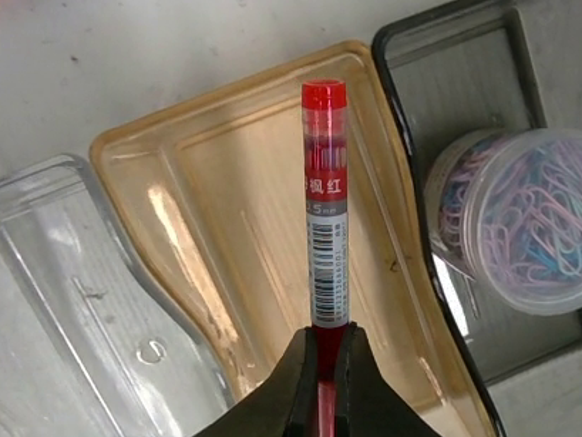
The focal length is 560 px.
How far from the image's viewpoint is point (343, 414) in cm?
8.5

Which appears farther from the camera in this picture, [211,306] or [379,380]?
[211,306]

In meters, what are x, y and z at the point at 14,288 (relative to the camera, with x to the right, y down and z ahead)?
(-0.107, 0.028, 0.228)

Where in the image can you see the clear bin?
[24, 279]

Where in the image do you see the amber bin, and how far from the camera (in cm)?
[195, 194], 22.0 cm

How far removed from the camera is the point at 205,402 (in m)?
0.239

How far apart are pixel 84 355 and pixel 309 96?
166 mm

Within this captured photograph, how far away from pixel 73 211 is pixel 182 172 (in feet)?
0.145

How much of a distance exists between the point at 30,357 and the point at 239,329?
0.085 meters

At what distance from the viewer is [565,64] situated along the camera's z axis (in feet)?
0.651

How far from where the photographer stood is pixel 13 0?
0.685 ft

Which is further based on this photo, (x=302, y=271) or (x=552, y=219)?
(x=302, y=271)

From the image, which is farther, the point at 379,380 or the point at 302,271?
the point at 302,271

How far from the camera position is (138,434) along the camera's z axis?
24.2 cm

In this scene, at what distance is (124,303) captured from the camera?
230 mm

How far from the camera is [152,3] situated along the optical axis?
20.9cm

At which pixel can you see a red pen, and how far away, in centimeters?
(325, 208), 12.6 centimeters

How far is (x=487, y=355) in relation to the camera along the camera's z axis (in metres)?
0.237

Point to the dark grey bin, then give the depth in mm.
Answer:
[537,23], 211 mm

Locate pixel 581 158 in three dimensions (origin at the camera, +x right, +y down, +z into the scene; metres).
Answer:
(0.091, -0.019, 0.169)

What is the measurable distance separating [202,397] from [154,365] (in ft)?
0.081
